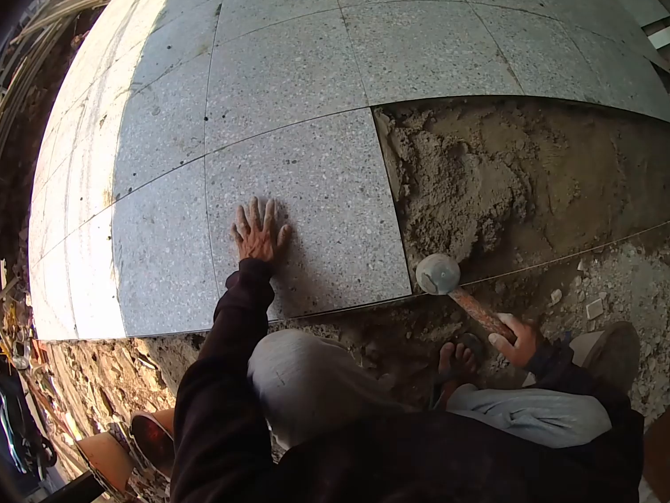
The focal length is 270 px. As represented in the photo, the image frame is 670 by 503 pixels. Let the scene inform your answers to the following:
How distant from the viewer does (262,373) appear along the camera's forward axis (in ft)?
0.985

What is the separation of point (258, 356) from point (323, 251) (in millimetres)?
252

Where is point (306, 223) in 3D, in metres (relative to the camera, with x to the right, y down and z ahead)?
(-0.056, -0.054, 0.530)

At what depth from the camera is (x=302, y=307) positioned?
52.2 cm

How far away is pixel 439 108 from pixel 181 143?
647mm

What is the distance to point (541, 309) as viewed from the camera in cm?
52.0

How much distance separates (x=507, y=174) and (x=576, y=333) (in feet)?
1.576

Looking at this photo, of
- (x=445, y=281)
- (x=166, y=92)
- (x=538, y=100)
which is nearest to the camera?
(x=445, y=281)

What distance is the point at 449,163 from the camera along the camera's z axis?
519 millimetres

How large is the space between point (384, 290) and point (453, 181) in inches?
10.62

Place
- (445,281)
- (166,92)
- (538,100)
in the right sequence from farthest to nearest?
(166,92) > (538,100) > (445,281)

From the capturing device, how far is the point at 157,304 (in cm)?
58.3

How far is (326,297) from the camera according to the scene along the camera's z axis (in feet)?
1.702

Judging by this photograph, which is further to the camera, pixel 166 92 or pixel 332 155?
pixel 166 92

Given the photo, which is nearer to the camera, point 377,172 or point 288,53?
point 377,172

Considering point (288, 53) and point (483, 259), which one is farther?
point (288, 53)

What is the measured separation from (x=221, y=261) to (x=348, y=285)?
0.279m

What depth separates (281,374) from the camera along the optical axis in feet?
0.950

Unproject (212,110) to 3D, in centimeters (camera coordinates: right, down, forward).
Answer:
(-32.3, -35.9, 58.4)

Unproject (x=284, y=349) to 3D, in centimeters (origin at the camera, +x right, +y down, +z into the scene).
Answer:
(-6.2, 11.5, 30.6)

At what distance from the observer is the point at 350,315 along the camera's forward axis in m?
0.549

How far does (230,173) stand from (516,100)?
0.717 m

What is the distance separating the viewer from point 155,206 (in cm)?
59.4
